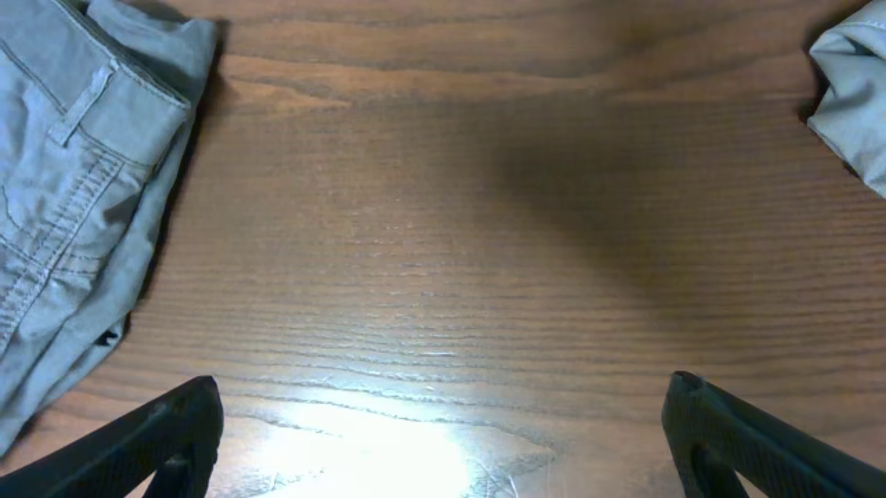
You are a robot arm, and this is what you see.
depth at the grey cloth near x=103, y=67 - 8.8 inches
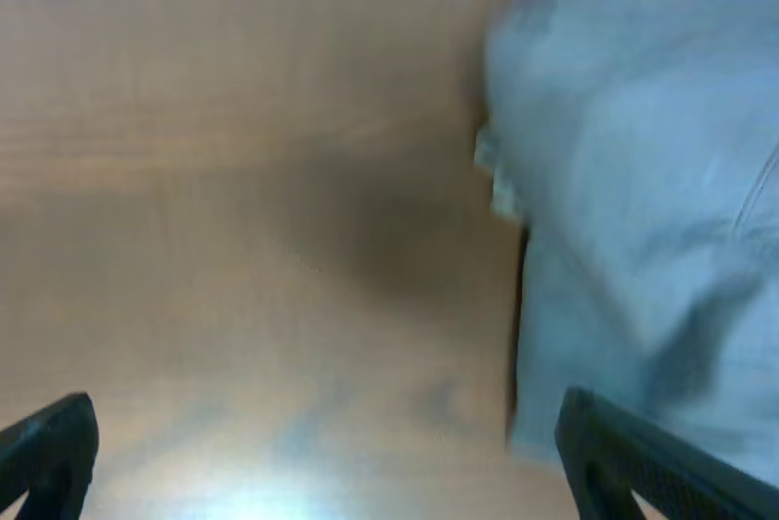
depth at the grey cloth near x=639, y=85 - 9.6 inches
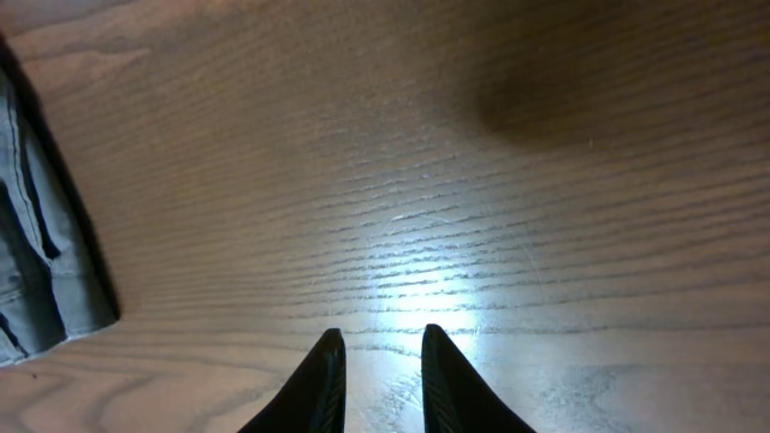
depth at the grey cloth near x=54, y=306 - 9.7 inches
